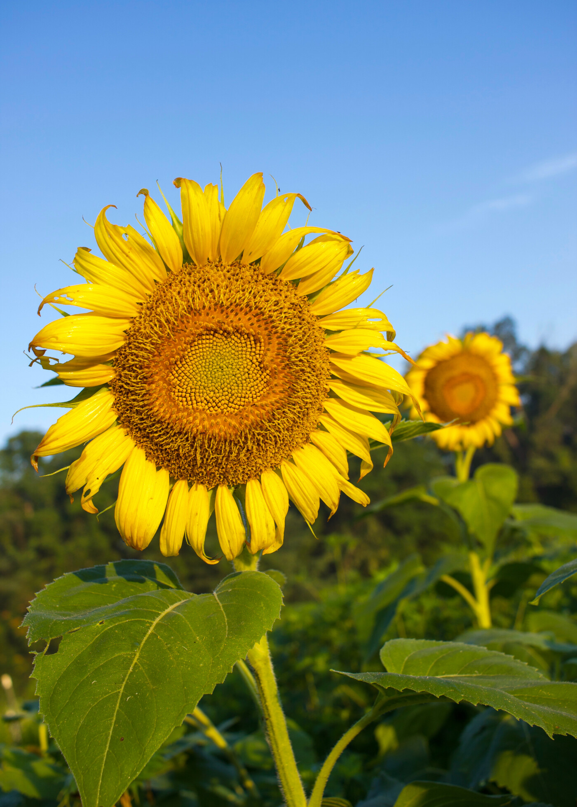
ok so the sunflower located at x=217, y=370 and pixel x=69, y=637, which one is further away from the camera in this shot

sunflower located at x=217, y=370

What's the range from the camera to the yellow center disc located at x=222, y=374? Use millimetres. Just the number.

471

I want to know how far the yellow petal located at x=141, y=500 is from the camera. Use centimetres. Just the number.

45.6

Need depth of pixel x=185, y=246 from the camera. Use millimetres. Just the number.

460

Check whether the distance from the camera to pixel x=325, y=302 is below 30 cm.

no

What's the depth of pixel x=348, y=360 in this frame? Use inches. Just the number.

18.5

